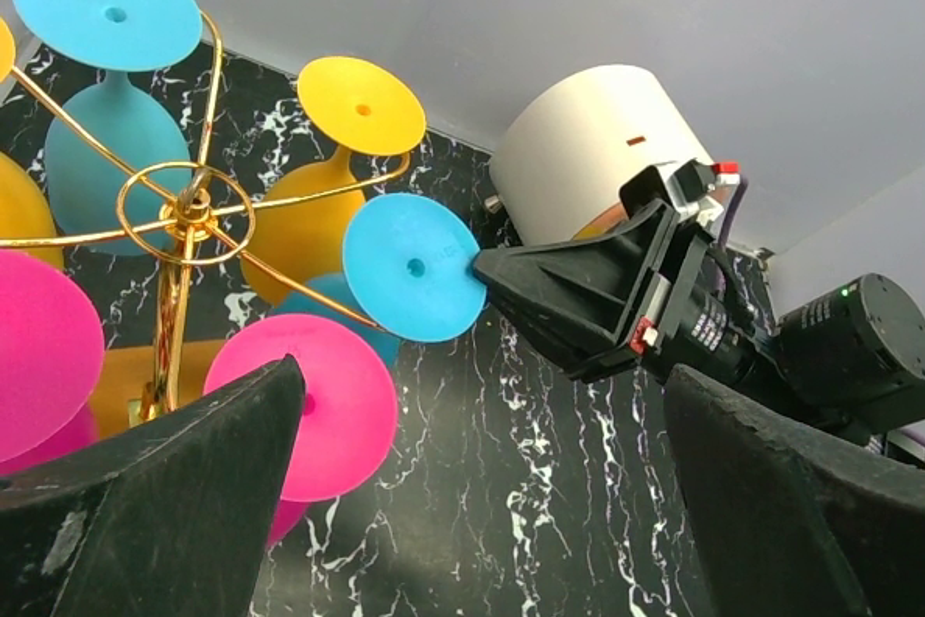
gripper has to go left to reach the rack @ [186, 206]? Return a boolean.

true

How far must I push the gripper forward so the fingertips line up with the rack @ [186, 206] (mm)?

118 millimeters from the fingertips.

